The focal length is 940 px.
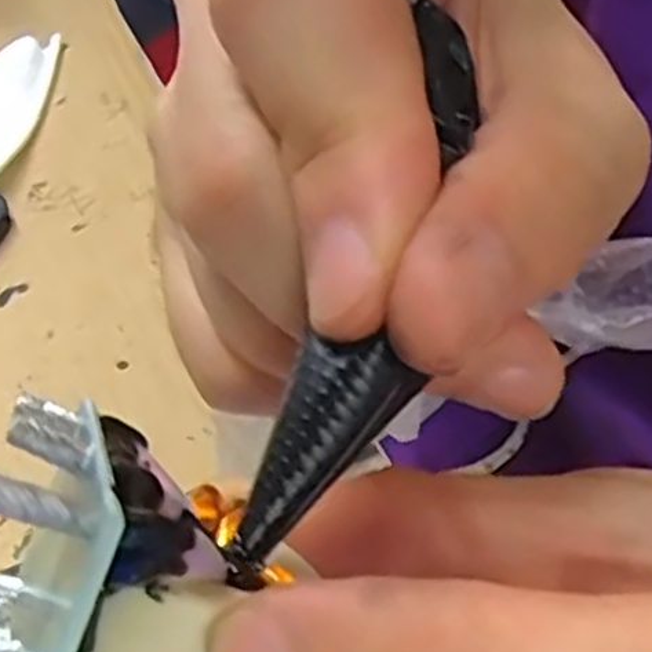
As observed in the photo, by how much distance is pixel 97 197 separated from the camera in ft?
0.99

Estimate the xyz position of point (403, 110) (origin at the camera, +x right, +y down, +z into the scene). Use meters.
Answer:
(0.008, -0.022, 0.100)

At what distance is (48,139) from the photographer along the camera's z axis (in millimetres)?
319

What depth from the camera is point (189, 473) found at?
235 mm

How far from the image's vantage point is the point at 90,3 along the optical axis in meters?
0.37

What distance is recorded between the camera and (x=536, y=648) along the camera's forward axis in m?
0.07

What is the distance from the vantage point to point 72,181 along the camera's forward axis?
1.004ft

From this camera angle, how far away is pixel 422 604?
0.244 feet

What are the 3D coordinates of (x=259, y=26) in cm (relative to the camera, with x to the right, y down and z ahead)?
(-0.7, -3.3, 10.3)

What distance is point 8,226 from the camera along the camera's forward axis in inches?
11.30

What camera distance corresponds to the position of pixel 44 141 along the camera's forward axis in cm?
31.7
